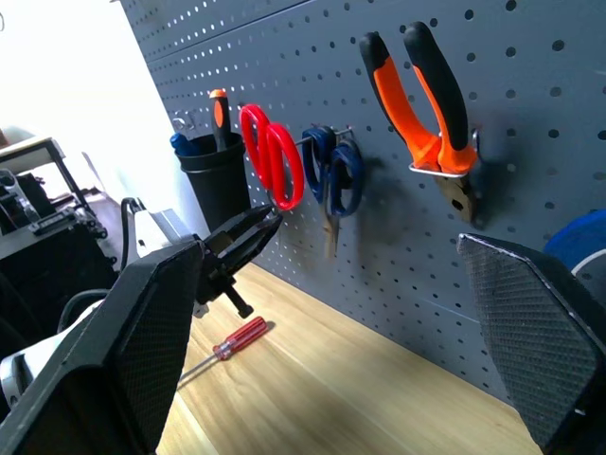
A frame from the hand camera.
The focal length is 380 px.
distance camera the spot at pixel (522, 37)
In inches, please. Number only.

8.3

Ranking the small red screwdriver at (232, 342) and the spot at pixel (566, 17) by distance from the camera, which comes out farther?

small red screwdriver at (232, 342)

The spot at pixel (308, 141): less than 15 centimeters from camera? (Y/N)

N

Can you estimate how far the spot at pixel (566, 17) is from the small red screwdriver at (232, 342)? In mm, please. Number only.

508

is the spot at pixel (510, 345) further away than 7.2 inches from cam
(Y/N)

N

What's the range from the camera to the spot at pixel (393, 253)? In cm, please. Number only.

39.8

